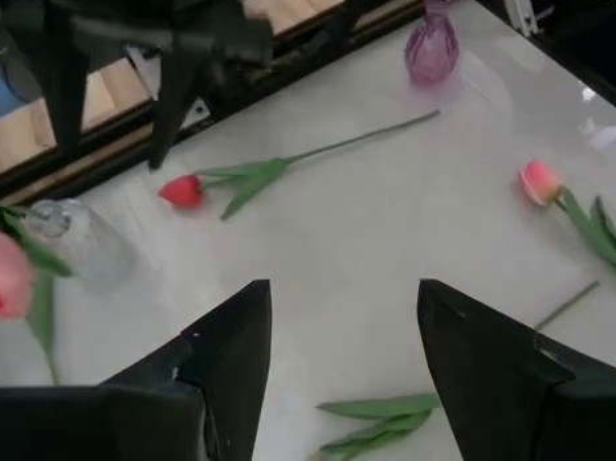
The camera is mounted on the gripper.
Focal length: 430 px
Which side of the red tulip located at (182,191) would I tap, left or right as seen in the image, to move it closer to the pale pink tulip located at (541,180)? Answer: Left.
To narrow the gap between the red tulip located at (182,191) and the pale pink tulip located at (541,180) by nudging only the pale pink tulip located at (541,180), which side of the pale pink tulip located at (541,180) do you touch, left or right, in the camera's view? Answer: Right.
